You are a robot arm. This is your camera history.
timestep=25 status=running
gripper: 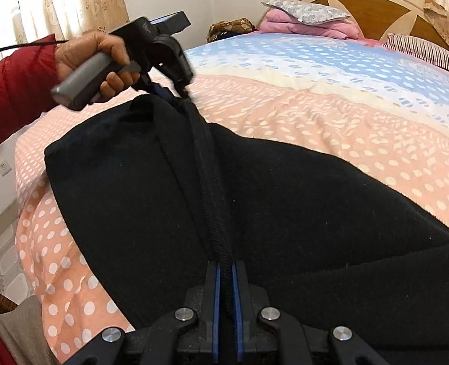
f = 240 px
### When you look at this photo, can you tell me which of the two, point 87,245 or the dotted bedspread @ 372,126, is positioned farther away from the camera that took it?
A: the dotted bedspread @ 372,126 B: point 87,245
A

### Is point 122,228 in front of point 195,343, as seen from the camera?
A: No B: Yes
A

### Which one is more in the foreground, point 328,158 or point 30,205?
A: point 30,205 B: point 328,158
B

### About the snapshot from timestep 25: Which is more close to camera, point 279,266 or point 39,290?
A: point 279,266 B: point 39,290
A

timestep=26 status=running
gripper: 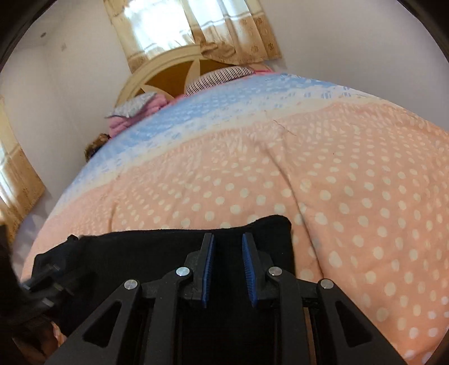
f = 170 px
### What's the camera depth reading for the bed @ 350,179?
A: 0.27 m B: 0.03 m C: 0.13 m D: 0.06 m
C

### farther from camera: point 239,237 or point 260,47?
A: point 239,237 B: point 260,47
B

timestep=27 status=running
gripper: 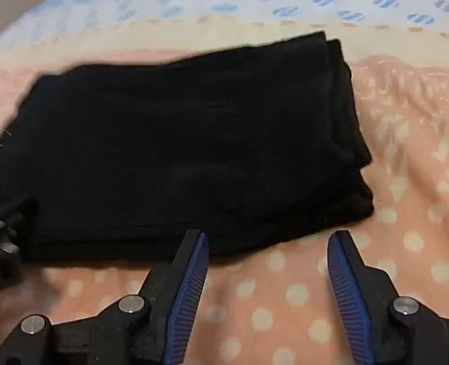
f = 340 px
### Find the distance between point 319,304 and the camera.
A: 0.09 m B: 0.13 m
B

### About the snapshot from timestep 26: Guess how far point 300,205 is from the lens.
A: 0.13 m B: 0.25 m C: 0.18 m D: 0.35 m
A

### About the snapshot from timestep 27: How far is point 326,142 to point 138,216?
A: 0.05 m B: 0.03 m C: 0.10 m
C

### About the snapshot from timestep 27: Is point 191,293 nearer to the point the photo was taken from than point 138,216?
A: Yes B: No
A

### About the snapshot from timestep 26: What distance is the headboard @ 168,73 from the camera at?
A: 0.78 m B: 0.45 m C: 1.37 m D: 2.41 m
C

